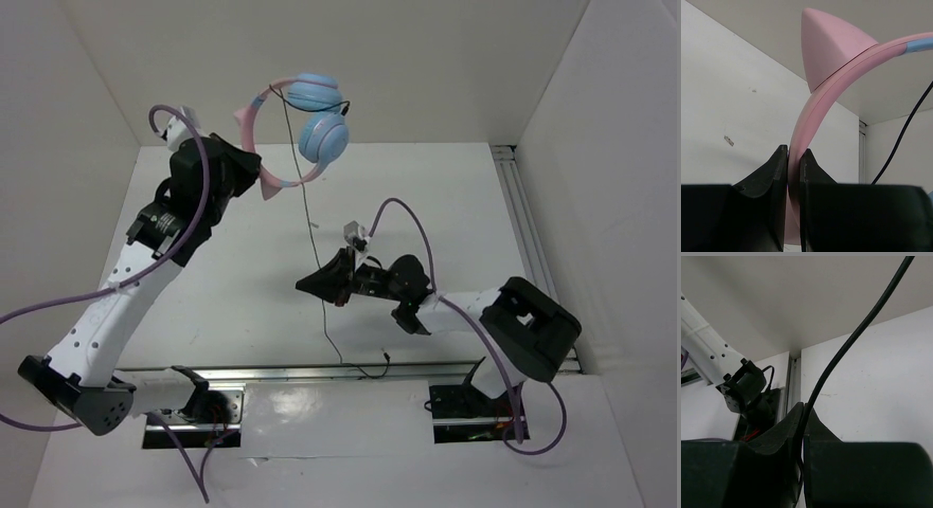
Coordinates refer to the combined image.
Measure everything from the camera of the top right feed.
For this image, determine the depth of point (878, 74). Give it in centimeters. 69.3
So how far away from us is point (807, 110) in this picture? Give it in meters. 0.119
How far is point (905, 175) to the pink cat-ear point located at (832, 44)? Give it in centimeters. 82.0
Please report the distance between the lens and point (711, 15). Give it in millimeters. 550
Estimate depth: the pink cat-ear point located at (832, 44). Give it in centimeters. 11.6
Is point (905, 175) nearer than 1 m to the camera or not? yes
